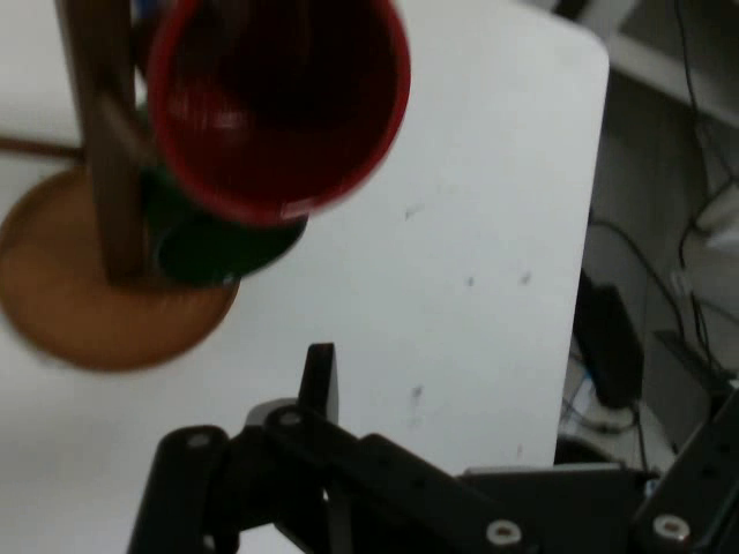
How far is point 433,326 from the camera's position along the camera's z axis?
0.508m

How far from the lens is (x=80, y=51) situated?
0.892ft

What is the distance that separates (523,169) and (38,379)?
0.399 meters

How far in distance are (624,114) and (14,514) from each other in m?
1.422

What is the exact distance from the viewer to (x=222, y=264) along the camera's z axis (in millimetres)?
403

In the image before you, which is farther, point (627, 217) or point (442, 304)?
point (627, 217)

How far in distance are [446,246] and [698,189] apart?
1.145 meters

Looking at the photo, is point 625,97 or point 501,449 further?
point 625,97

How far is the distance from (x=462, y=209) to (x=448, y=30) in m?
0.186

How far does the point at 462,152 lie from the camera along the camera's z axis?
579 mm

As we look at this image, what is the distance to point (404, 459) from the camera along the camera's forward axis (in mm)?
116

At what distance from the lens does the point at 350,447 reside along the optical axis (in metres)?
0.122

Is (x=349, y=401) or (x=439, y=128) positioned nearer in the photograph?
(x=349, y=401)

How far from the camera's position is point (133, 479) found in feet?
1.317

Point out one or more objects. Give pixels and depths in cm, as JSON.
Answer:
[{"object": "red mug", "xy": [277, 104], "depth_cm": 31.8}]

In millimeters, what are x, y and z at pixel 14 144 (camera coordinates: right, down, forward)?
(-162, -60, 322)

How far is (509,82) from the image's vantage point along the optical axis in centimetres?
62.7

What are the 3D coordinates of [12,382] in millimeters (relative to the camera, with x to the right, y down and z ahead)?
(-207, 62, 408)
